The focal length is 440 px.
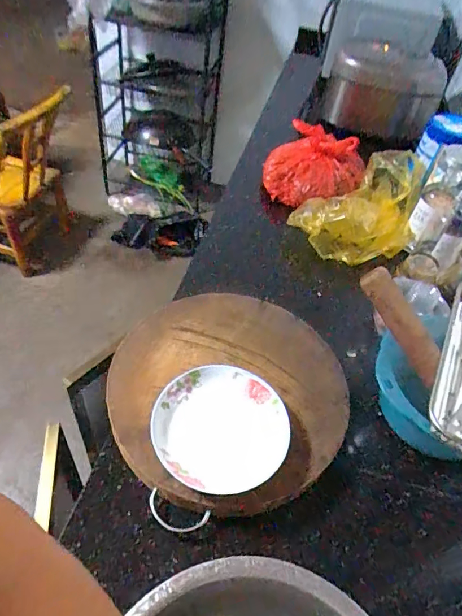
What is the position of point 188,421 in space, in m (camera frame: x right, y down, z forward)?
(-0.056, 0.152, 0.584)

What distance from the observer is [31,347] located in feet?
5.706

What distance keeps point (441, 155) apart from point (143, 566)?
1012 mm

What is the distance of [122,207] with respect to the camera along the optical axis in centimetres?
214.6

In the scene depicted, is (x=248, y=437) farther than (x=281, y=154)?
No

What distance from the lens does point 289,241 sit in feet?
3.111

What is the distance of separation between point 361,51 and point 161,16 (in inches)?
32.30

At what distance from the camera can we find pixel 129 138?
6.779 ft

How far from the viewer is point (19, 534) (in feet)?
1.038

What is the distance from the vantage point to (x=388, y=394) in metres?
0.632

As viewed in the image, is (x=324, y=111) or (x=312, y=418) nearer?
(x=312, y=418)

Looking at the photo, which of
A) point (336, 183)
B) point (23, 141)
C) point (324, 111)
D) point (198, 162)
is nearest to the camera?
point (336, 183)

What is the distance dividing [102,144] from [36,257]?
646 mm

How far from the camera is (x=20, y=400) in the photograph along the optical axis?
170.6cm

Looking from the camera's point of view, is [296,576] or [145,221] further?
[145,221]

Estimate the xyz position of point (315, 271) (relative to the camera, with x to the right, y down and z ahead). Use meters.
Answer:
(0.181, -0.078, 0.941)

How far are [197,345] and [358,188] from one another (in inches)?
22.39

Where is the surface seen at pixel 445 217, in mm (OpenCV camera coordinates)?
(413, -175, 844)

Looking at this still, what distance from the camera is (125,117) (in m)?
2.028

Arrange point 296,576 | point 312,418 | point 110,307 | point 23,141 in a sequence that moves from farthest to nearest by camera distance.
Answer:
point 110,307, point 23,141, point 312,418, point 296,576

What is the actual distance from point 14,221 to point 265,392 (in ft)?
5.083

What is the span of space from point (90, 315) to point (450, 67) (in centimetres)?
156.0

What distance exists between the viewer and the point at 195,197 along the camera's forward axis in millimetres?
2090
